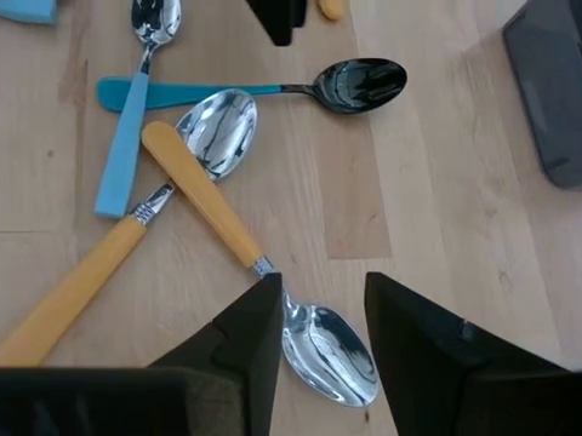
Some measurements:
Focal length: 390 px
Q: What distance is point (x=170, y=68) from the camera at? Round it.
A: Approximately 24 cm
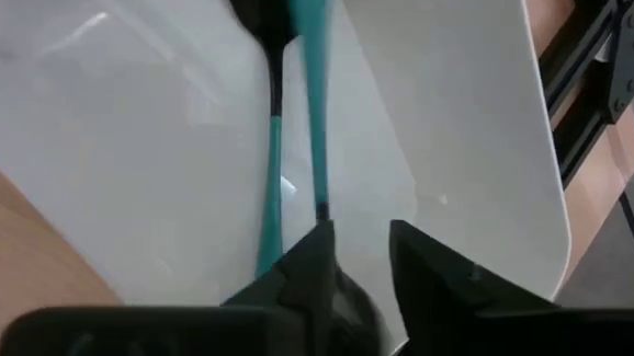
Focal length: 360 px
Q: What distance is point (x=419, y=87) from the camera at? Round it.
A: Approximately 15 cm
